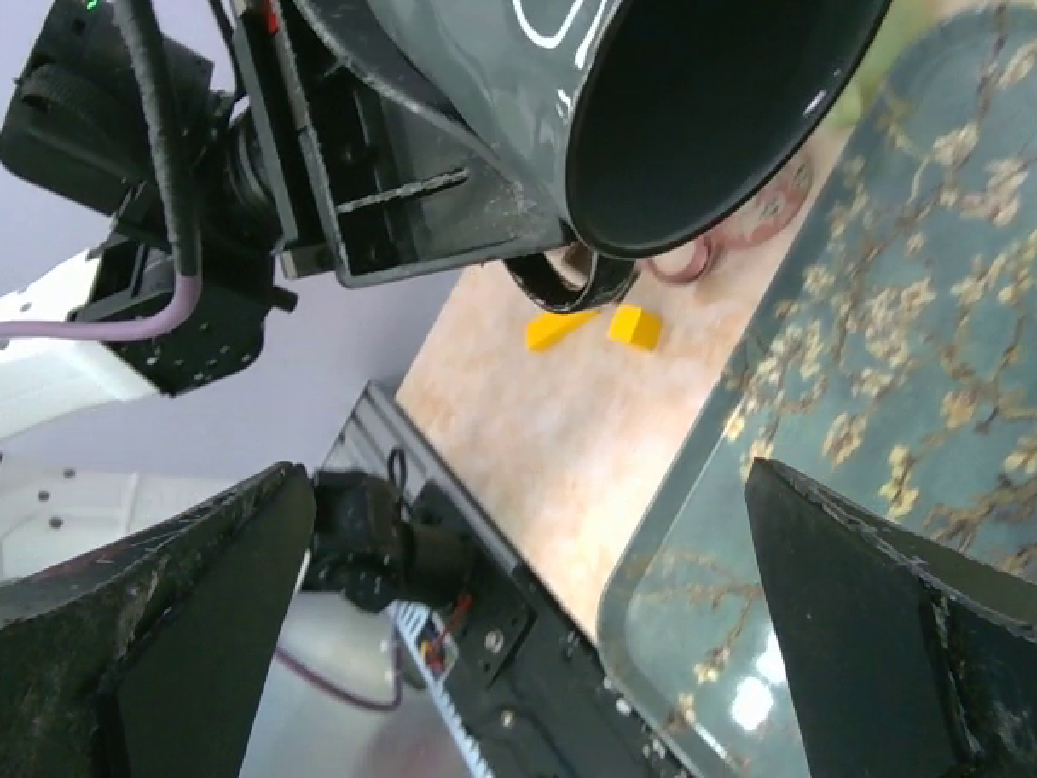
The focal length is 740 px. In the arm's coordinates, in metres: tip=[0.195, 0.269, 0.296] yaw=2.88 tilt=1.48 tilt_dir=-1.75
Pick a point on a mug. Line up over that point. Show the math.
Mug: pixel (640, 77)
Spot straight below the gripper: (993, 668)
Error right in the picture ≈ 0.031 m, ignoring height (the point only appears left of the landing spot because of the viewpoint)
Error up in the picture ≈ 0.107 m
Picture right, in the arm's axes = (cos(yaw), sin(yaw)) = (cos(2.88), sin(2.88)) = (-0.966, 0.259)
Picture up, in the arm's axes = (-sin(yaw), cos(yaw)) = (-0.259, -0.966)
Move = error right × picture right + error up × picture up = 0.031 × (-0.966, 0.259) + 0.107 × (-0.259, -0.966) = (-0.058, -0.095) m
Target = tip + move = (0.195, 0.269) + (-0.058, -0.095) = (0.137, 0.174) m
Length of the move = √((-0.058)² + (-0.095)²) = 0.111 m
Already lined up (within 0.02 m)? 0.111 ≥ 0.02, so no
